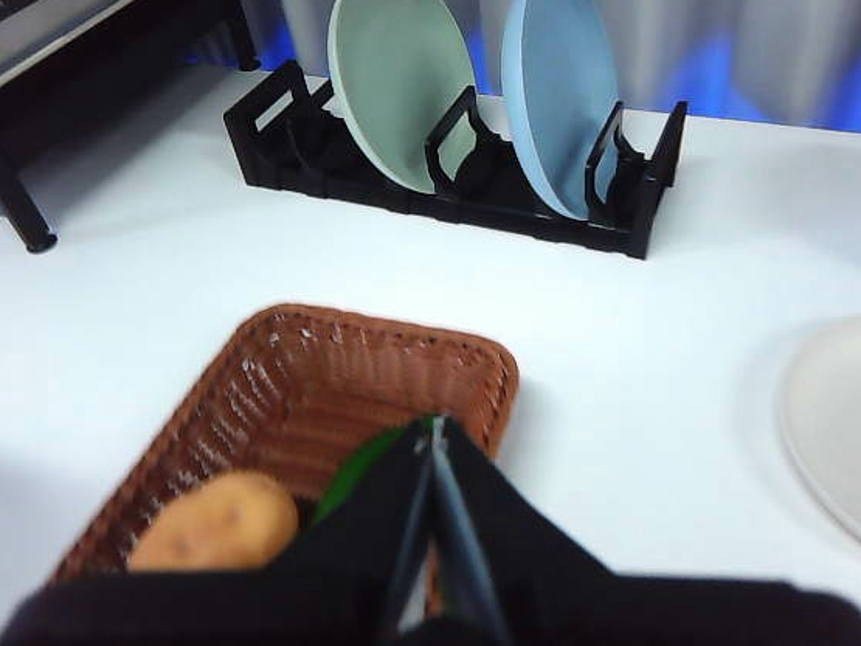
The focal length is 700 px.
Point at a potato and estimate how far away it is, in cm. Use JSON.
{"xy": [213, 524], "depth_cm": 35.8}
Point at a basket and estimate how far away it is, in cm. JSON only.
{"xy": [329, 382], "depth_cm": 49.4}
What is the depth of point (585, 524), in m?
0.42
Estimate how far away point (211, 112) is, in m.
0.85
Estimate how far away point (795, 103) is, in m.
0.69
